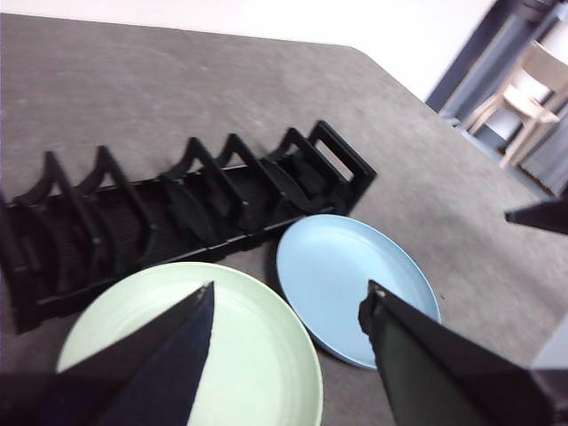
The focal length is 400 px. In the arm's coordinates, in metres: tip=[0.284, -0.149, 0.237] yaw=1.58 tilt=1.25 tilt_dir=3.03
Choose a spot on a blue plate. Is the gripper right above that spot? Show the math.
Blue plate: at (330, 255)
Spot straight below the gripper: below the picture
Error right in the picture ≈ 0.134 m
Error up in the picture ≈ 0.261 m
Picture right, in the arm's axes = (cos(yaw), sin(yaw)) = (cos(1.58), sin(1.58)) = (-0.009, 1.000)
Picture up, in the arm's axes = (-sin(yaw), cos(yaw)) = (-1.000, -0.009)
Move = error right * picture right + error up * picture up = 0.134 * (-0.009, 1.000) + 0.261 * (-1.000, -0.009) = (-0.262, 0.132) m
New position = tip + move = (0.284, -0.149) + (-0.262, 0.132) = (0.022, -0.017) m
Length of the move = sqrt((-0.262)^2 + 0.132^2) = 0.293 m
Lined up (within 0.02 m)? 0.293 >= 0.02, so no
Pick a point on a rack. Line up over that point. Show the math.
Rack: at (69, 243)
Spot straight below the gripper: below the picture
Error right in the picture ≈ -0.129 m
Error up in the picture ≈ 0.168 m
Picture right, in the arm's axes = (cos(yaw), sin(yaw)) = (cos(1.58), sin(1.58)) = (-0.009, 1.000)
Picture up, in the arm's axes = (-sin(yaw), cos(yaw)) = (-1.000, -0.009)
Move = error right * picture right + error up * picture up = -0.129 * (-0.009, 1.000) + 0.168 * (-1.000, -0.009) = (-0.167, -0.131) m
New position = tip + move = (0.284, -0.149) + (-0.167, -0.131) = (0.117, -0.280) m
Length of the move = sqrt((-0.167)^2 + (-0.131)^2) = 0.212 m
Lined up before the move (within 0.02 m)? 0.212 >= 0.02, so no
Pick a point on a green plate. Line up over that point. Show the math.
Green plate: at (261, 379)
Spot straight below the gripper: below the picture
Error right in the picture ≈ 0.057 m
Error up in the picture ≈ 0.090 m
Picture right, in the arm's axes = (cos(yaw), sin(yaw)) = (cos(1.58), sin(1.58)) = (-0.009, 1.000)
Picture up, in the arm's axes = (-sin(yaw), cos(yaw)) = (-1.000, -0.009)
Move = error right * picture right + error up * picture up = 0.057 * (-0.009, 1.000) + 0.090 * (-1.000, -0.009) = (-0.091, 0.056) m
New position = tip + move = (0.284, -0.149) + (-0.091, 0.056) = (0.193, -0.093) m
Length of the move = sqrt((-0.091)^2 + 0.056^2) = 0.107 m
Lined up before the move (within 0.02 m)? 0.107 >= 0.02, so no
